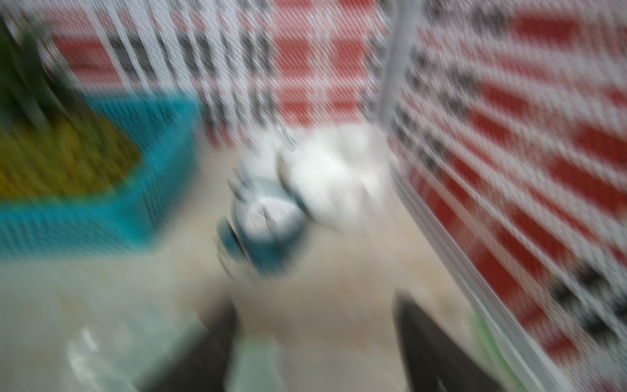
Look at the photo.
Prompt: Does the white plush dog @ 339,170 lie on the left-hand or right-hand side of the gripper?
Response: Right.

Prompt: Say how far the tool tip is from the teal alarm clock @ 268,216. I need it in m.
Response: Approximately 0.187 m.

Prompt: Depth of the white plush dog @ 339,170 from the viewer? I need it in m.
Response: Approximately 0.272 m.

